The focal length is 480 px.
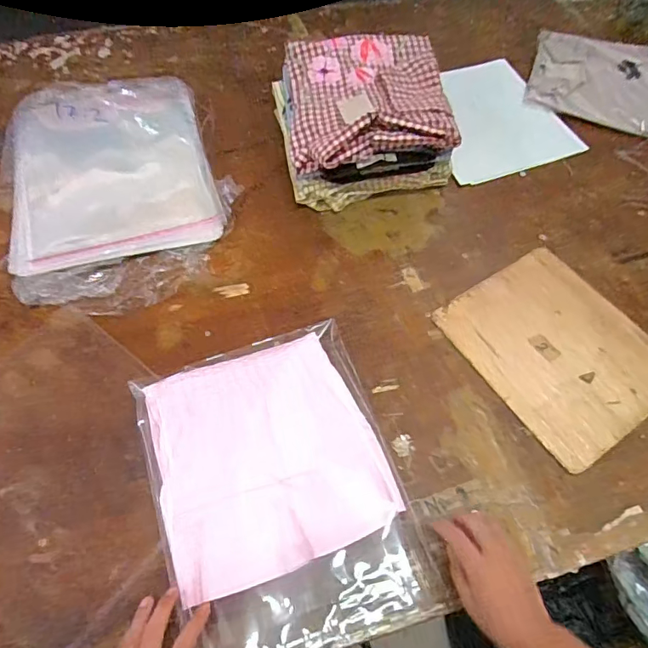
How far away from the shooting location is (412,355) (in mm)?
696

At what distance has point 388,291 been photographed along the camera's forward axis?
74.2 centimetres

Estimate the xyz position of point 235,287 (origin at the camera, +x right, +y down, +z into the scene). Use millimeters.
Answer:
(-137, -57, 737)

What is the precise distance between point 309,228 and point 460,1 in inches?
30.17

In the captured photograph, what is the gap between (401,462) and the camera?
613 mm

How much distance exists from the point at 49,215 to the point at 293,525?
1.968 ft

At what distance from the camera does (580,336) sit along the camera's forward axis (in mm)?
707

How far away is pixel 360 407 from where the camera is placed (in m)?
0.622

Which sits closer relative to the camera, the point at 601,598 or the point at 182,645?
the point at 182,645

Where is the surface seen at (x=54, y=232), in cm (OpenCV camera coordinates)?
(-41.7, -14.2, 74.2)

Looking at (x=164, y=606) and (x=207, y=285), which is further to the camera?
(x=207, y=285)

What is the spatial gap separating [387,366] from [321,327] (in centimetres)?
10.9

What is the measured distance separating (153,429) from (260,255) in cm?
31.5

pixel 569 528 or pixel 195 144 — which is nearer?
pixel 569 528

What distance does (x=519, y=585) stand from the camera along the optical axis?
475 mm

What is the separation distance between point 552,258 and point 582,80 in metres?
0.452

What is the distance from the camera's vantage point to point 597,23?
3.448ft

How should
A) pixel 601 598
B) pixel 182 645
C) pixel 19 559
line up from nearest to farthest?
pixel 182 645 → pixel 19 559 → pixel 601 598

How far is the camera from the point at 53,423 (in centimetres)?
64.4

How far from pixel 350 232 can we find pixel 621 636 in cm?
106.5

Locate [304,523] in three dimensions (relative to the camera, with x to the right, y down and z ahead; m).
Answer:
(-0.022, 0.231, 0.554)

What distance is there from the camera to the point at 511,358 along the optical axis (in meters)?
0.696

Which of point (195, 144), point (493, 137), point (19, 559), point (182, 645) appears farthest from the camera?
point (493, 137)
